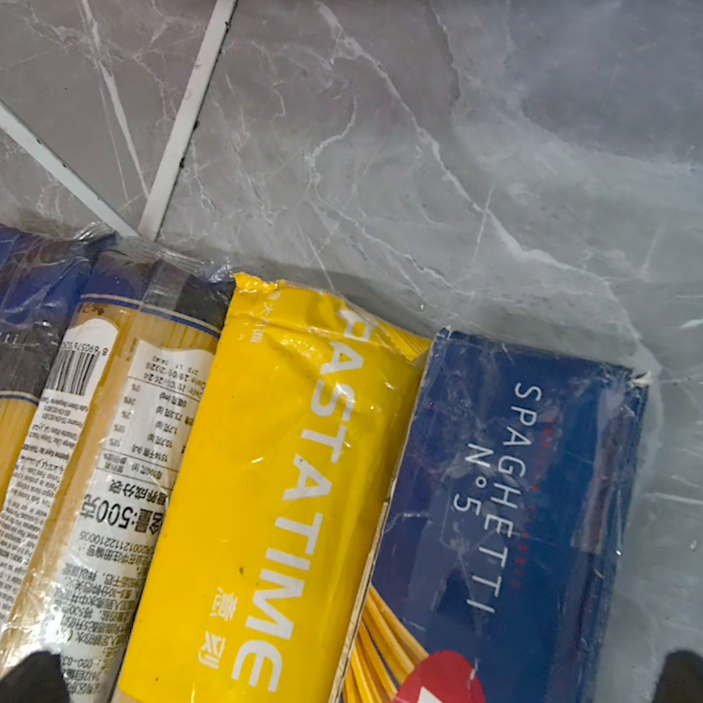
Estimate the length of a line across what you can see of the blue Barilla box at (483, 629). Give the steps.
Actual size ≈ 6.9 cm
Opposite edges: (363, 604), (598, 654)
Apparent size = √((598 − 363)² + (654 − 604)²) = 240 px
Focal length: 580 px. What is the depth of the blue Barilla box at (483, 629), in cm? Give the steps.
Distance = focal length × actual size ÷ apparent size = 580 × 6.9 ÷ 240 = 16.7 cm
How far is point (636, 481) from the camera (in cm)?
20.6
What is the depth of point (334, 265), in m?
0.27
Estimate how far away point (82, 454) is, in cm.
22.4
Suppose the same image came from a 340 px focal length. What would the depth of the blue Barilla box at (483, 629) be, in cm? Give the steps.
Distance = focal length × actual size ÷ apparent size = 340 × 6.9 ÷ 240 = 9.8 cm
